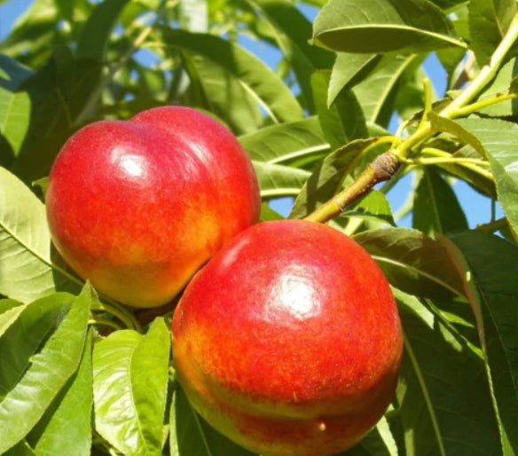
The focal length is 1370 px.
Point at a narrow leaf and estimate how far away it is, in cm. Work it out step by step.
Pixel: (242, 72)
Edges: (168, 29), (302, 114)
Size in pixels = sqrt((302 - 168)^2 + (114 - 29)^2) = 159 px
Real size: about 7.0 cm
Distance = focal length * real size / size in pixels = 1370 * 7.0 / 159 = 60.3 cm
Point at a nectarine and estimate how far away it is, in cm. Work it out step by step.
Pixel: (289, 341)
Edges: (268, 222), (309, 454)
Size in pixels = sqrt((309 - 268)^2 + (454 - 222)^2) = 236 px
Real size: about 6.5 cm
Distance = focal length * real size / size in pixels = 1370 * 6.5 / 236 = 37.7 cm
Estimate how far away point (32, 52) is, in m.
0.680
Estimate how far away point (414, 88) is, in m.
0.638
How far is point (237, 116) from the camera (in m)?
0.605
